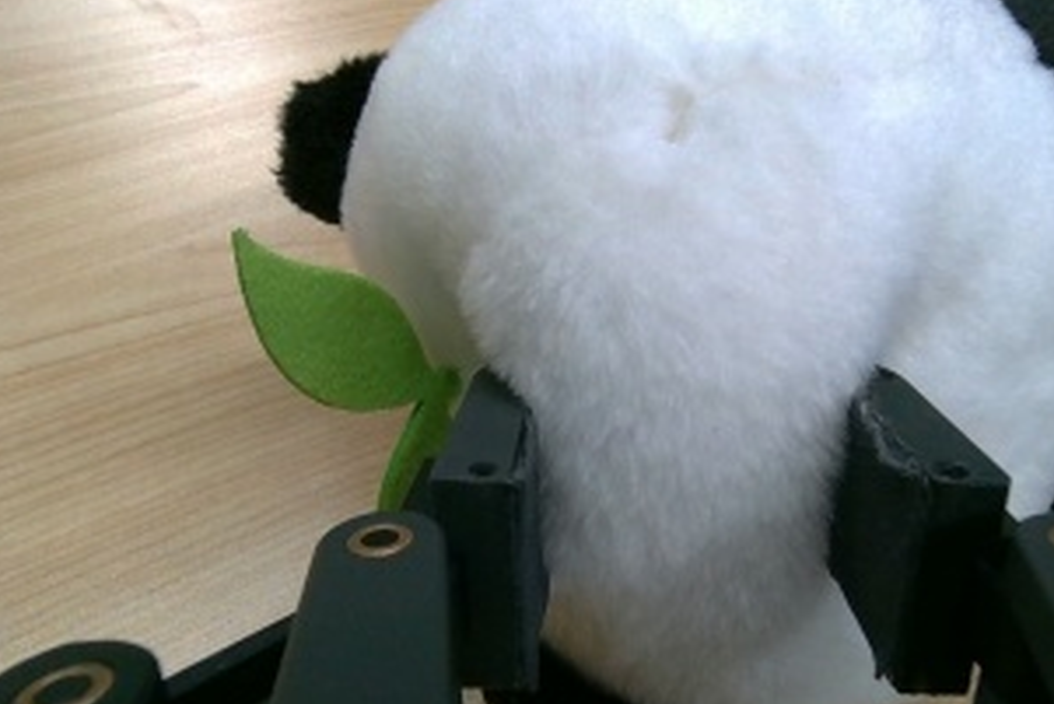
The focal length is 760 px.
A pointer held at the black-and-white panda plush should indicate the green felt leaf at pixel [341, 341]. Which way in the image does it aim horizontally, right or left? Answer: left
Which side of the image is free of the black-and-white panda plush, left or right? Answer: left
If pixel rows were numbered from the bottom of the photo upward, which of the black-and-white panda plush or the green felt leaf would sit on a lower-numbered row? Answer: the green felt leaf
